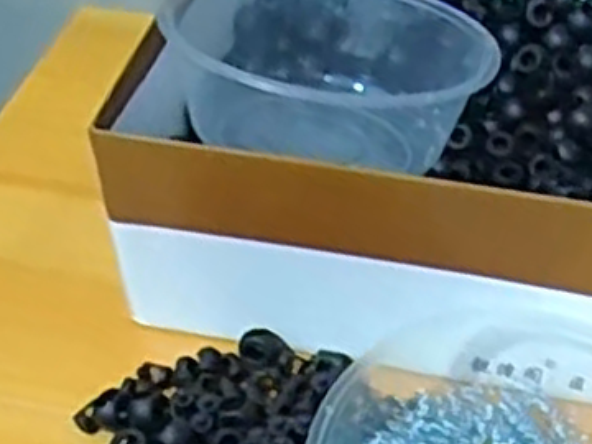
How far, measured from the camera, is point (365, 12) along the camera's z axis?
0.533m

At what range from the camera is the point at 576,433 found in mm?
417

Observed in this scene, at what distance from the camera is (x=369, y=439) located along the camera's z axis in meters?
0.398

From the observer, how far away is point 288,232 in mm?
448

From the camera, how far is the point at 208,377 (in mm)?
459

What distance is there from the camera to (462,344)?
44.5 cm

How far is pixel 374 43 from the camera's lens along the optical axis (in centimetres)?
54.0

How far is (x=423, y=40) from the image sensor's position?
52.5cm

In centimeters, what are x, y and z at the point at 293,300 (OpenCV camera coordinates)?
(-0.1, 3.4, 46.4)

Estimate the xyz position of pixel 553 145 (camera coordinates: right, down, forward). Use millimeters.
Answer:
(123, -36, 509)

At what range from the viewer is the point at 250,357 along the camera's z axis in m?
0.465
